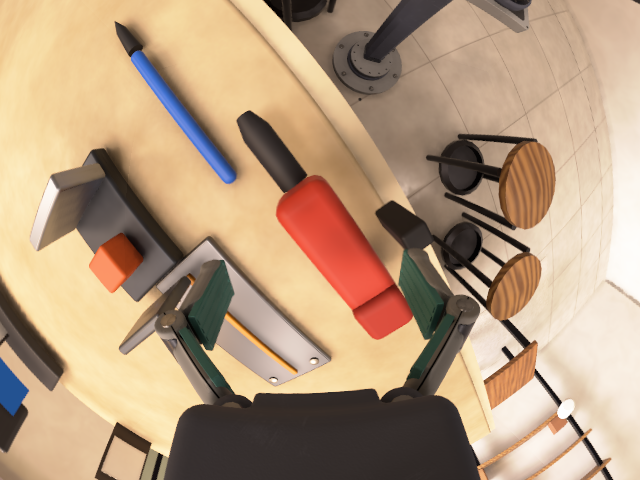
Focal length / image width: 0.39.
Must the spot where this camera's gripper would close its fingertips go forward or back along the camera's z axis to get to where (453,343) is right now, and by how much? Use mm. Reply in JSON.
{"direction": "back", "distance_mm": 55}

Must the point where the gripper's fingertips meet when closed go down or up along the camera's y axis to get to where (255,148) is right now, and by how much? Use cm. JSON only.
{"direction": "up", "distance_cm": 9.6}

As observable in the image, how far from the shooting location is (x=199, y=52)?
21.0 cm

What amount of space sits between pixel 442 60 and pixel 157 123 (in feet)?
4.908

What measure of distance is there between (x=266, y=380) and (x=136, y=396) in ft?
1.369

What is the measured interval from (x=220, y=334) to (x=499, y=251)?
1.937 metres

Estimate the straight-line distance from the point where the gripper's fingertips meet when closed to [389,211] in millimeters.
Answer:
101

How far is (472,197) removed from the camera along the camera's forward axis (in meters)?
1.370

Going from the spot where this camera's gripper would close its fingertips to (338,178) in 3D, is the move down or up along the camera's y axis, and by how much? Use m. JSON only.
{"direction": "up", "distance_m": 0.090}

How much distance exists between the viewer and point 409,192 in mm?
1330

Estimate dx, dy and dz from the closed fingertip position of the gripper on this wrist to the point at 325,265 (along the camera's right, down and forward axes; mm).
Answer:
(7, 3, 67)

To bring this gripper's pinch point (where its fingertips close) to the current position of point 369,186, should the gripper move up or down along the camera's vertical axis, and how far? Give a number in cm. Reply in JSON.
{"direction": "up", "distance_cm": 8.2}

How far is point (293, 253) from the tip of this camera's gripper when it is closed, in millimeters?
183

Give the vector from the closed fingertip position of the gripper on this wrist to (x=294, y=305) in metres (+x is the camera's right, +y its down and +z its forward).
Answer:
(-0.033, 0.076, 0.211)

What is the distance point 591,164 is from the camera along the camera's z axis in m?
1.329

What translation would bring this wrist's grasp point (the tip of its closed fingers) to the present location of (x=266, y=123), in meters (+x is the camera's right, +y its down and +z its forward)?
(-0.043, -0.118, 0.061)

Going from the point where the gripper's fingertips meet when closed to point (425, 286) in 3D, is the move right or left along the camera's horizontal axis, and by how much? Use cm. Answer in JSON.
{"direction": "right", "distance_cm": 5.0}

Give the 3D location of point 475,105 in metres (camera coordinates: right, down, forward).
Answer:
(0.942, -0.815, 1.149)

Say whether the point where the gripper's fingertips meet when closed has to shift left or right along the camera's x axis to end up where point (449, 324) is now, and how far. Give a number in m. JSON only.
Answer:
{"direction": "right", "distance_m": 0.052}

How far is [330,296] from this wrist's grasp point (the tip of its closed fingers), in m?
0.219
